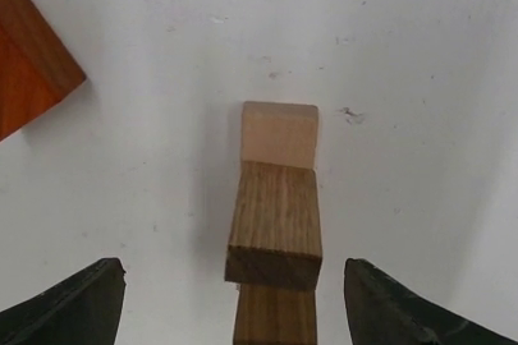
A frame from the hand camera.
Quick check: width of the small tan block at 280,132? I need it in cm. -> 2.9 centimetres
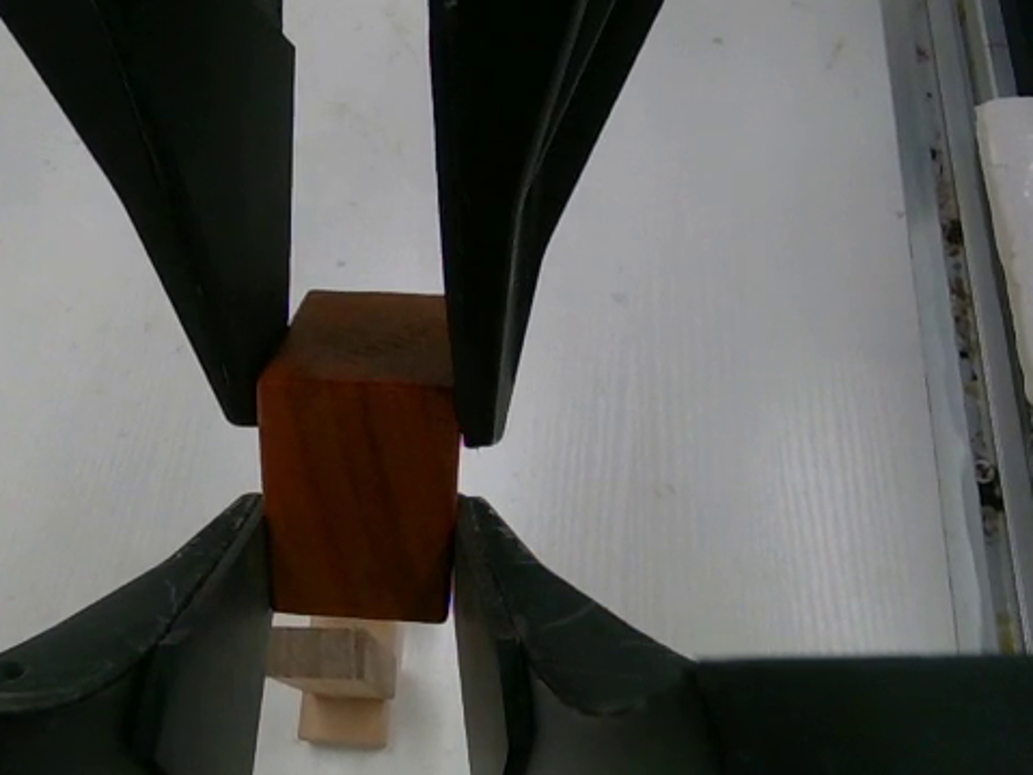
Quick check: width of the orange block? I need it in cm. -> 2.9 centimetres
